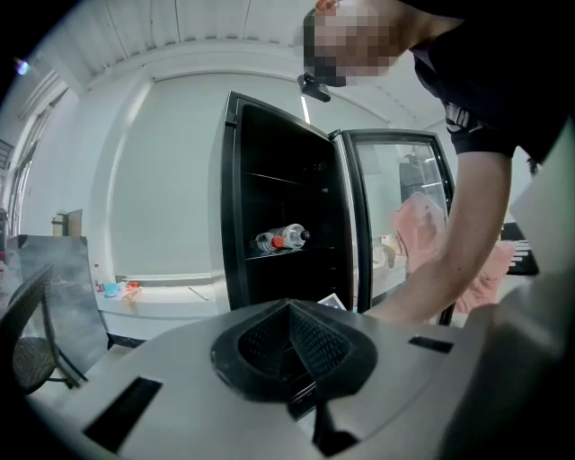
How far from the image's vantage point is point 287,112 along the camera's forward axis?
31.8 cm

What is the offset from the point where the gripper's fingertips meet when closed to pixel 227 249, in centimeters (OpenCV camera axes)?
(-9.8, -2.4, 9.1)

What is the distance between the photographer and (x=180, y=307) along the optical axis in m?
0.647

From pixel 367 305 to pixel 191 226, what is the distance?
1.131 metres

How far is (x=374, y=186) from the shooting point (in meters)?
0.402

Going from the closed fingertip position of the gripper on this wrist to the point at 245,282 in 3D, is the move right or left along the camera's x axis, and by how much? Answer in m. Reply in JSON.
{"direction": "left", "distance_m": 0.073}

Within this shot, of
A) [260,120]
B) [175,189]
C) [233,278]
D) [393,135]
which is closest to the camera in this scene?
[233,278]

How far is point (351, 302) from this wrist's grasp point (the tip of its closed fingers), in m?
0.407

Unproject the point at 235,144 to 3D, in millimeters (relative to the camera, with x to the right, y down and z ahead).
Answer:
(-89, -156, 213)

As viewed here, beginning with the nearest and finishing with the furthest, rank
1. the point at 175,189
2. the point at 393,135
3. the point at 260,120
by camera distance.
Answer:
1. the point at 260,120
2. the point at 393,135
3. the point at 175,189

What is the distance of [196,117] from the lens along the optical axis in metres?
0.883

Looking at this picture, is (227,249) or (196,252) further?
(196,252)

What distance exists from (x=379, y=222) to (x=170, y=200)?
4.247 feet

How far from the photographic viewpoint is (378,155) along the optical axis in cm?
38.9

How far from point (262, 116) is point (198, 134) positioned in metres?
1.061

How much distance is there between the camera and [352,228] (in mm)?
423

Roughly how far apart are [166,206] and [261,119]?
39.62 inches

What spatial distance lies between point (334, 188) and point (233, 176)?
350 millimetres

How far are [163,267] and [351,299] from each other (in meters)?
1.234

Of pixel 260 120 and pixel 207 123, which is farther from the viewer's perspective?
pixel 207 123

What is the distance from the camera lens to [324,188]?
0.467 m

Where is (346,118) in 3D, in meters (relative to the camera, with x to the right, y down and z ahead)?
(0.800, -1.478, 1.390)

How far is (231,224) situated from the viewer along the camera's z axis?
0.668 ft

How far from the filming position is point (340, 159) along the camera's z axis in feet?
1.388

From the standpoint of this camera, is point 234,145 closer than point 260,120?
Yes

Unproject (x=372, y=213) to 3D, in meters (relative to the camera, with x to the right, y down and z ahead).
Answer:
(0.295, -0.058, 0.413)

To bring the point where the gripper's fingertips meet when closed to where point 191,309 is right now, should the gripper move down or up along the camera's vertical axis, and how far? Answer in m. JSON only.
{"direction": "down", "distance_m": 0.439}
